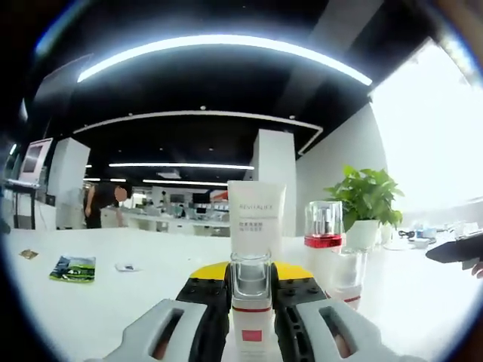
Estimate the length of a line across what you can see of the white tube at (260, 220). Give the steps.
True size ≈ 4.9 cm
Opposite edges: (230, 218), (280, 222)
Size in pixels = √((280 - 230)² + (222 - 218)²) = 50 px
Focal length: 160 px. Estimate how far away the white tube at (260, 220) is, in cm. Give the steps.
Depth = focal length · true size / size in pixels = 160 · 4.9 / 50 = 15.7 cm
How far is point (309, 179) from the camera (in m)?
3.352
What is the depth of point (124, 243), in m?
0.495
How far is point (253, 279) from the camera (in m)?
0.095
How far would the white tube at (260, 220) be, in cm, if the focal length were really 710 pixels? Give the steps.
Depth = focal length · true size / size in pixels = 710 · 4.9 / 50 = 69.6 cm
